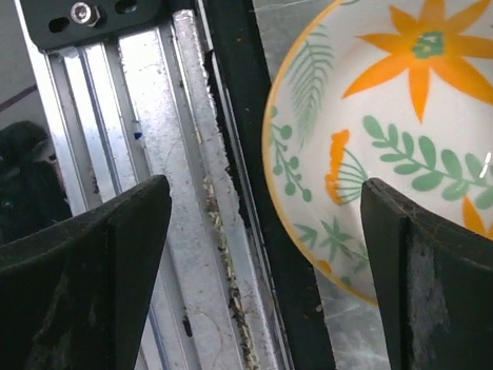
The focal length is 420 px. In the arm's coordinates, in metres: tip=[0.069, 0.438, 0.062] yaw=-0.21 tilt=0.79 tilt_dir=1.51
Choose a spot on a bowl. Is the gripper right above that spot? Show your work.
Bowl: pixel (449, 81)
Where the gripper would land: (272, 180)
Offset right in the picture ≈ 0.069 m
Offset up in the picture ≈ 0.036 m
Picture right, in the arm's axes = (cos(yaw), sin(yaw)) = (cos(-0.21), sin(-0.21)) = (0.978, -0.208)
Picture up, in the arm's axes = (-sin(yaw), cos(yaw)) = (0.208, 0.978)
Move = offset right × picture right + offset up × picture up = 0.069 × (0.978, -0.208) + 0.036 × (0.208, 0.978) = (0.075, 0.021) m
New position = tip + move = (0.069, 0.438) + (0.075, 0.021) = (0.144, 0.459) m
Distance to move = √(0.075² + 0.021²) = 0.078 m
Lined up (within 0.02 m)? 0.078 ≥ 0.02, so no
